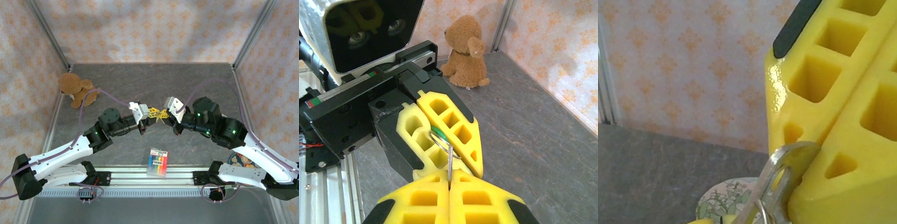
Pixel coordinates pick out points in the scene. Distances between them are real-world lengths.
<question>distance from pixel column 636, row 182 to pixel column 788, row 112?</question>
<answer>60.3 cm</answer>
<question>Camera-to-pixel column 655, row 205 range?</question>
<answer>56.3 cm</answer>
<question>Tell me the distance between pixel column 742, row 105 and pixel column 766, row 69.</question>
<answer>68.0 cm</answer>
<question>distance between pixel column 727, row 148 and pixel column 655, row 205?</question>
<answer>21.9 cm</answer>
<question>Give me the range from the camera to pixel column 766, row 69.</question>
<answer>8.5 cm</answer>
<question>Give me the depth of pixel column 713, row 56.</question>
<answer>73.2 cm</answer>
